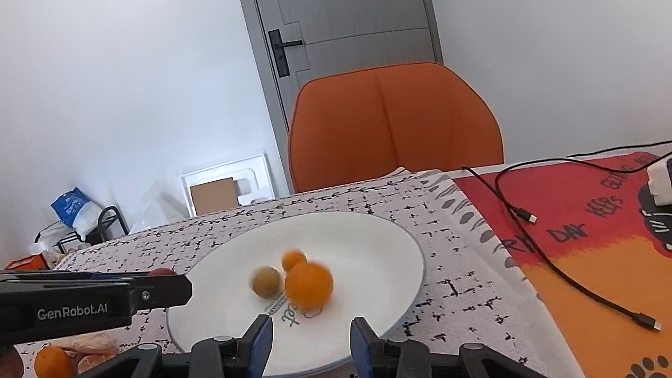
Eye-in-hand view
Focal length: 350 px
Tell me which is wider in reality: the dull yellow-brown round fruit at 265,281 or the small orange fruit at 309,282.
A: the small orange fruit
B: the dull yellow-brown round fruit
A
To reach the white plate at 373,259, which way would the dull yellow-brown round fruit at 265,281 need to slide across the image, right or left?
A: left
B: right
B
